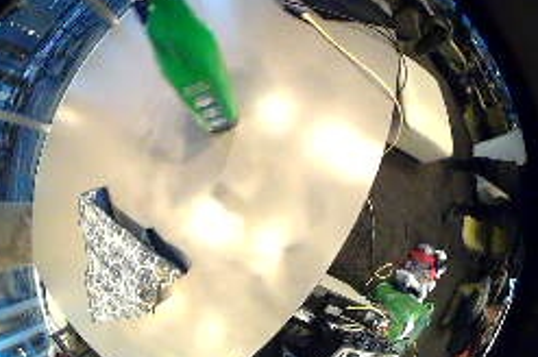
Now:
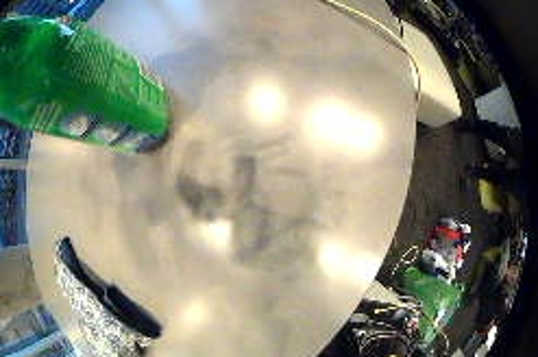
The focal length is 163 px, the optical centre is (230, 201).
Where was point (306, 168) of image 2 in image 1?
[312, 162]
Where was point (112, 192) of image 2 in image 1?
[175, 154]
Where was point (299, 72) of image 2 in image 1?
[318, 107]
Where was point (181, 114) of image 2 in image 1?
[243, 114]
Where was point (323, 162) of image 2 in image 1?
[322, 160]
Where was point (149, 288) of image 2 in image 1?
[190, 229]
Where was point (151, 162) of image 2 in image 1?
[216, 139]
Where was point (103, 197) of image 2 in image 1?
[164, 156]
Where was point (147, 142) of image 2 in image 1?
[223, 125]
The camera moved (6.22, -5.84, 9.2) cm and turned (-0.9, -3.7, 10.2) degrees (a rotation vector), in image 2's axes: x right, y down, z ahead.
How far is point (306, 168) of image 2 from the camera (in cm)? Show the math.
Same point in image 1: (312, 162)
Lens distortion: too large to triangulate
Estimated depth ≈ 13.1 cm
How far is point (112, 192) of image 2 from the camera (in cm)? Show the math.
Same point in image 1: (175, 154)
Lens distortion: too large to triangulate
Estimated depth ≈ 18.5 cm
